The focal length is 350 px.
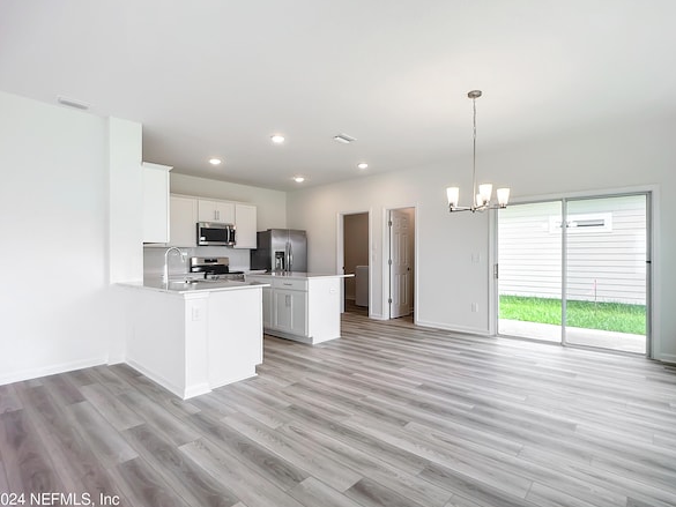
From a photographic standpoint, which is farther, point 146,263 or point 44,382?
point 146,263

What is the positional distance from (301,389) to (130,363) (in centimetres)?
205

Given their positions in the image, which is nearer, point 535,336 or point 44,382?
point 44,382

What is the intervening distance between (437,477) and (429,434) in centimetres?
45

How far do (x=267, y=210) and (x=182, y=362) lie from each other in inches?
211

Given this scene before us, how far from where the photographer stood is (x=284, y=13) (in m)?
2.12

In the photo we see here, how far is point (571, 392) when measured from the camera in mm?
3040

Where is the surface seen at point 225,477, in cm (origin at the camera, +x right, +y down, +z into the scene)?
(-61, 122, 194)

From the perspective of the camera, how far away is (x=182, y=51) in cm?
255

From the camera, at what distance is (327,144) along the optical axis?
4.72 meters

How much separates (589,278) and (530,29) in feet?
11.2

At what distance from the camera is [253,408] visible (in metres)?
2.80

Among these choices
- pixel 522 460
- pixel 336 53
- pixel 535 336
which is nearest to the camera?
pixel 522 460

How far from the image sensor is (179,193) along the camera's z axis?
663cm

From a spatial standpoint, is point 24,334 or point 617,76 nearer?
point 617,76

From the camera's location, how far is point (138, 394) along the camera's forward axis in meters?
3.09

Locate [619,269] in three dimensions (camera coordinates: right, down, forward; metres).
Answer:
(3.45, 0.19, 4.15)

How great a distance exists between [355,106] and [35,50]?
253 cm

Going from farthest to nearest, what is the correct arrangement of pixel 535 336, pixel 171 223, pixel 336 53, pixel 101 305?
pixel 171 223, pixel 535 336, pixel 101 305, pixel 336 53

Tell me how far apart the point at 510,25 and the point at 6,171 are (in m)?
4.43

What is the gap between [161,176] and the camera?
4278 millimetres

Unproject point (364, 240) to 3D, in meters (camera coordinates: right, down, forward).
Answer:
(0.70, -0.34, 8.97)

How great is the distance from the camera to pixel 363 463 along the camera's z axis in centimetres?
205
